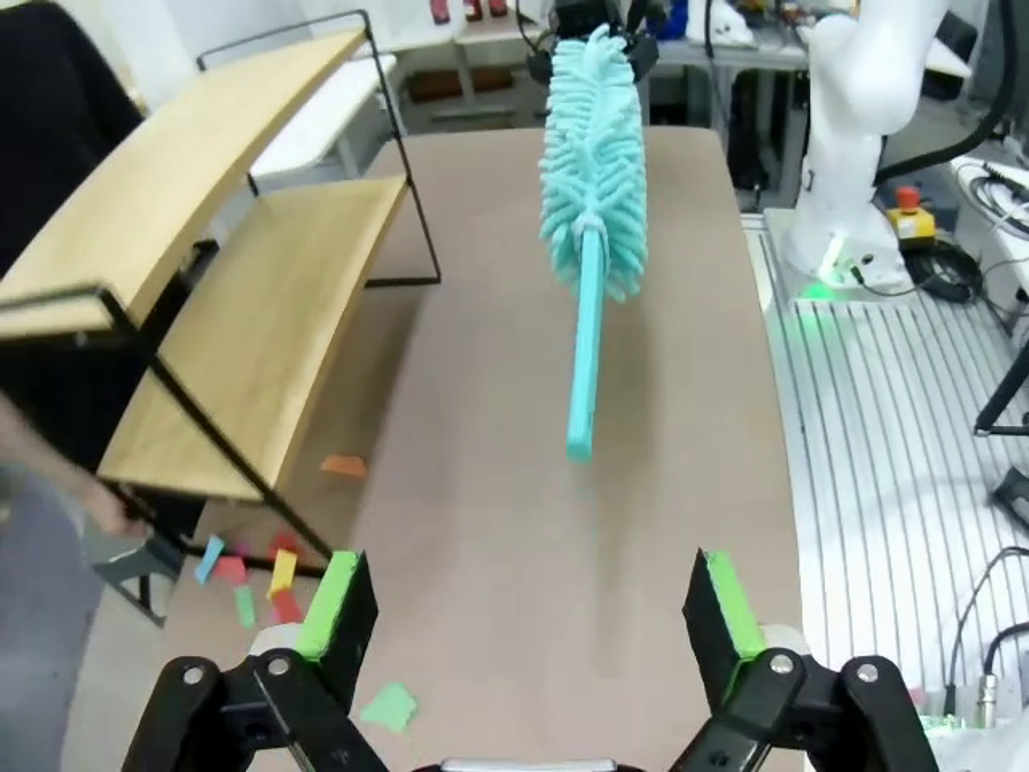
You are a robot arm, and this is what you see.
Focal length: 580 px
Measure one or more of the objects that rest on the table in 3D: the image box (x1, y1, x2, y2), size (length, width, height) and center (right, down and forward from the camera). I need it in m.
- yellow paper piece: [267, 550, 297, 598]; [0.045, 0.019, 0.016]; [-0.220, 0.177, 0.502] m

